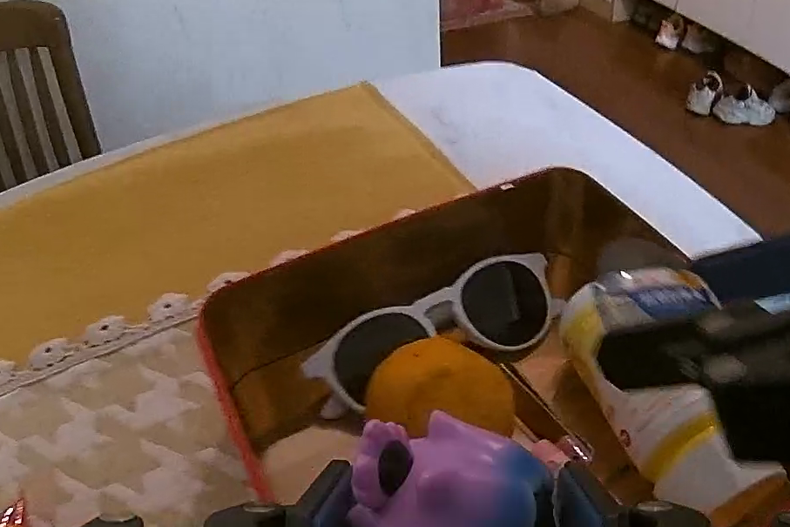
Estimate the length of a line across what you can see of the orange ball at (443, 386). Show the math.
True span ~ 4.9 cm
Edges: (370, 386), (514, 386)
Span in pixels = 514 - 370 = 144 px
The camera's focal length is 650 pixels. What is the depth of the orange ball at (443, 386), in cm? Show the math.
Depth = focal length * true span / span in pixels = 650 * 4.9 / 144 = 22.1 cm
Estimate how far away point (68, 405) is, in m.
0.271
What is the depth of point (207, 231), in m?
0.355
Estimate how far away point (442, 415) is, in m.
0.142
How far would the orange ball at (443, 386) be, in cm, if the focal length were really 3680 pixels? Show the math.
Depth = focal length * true span / span in pixels = 3680 * 4.9 / 144 = 125.2 cm
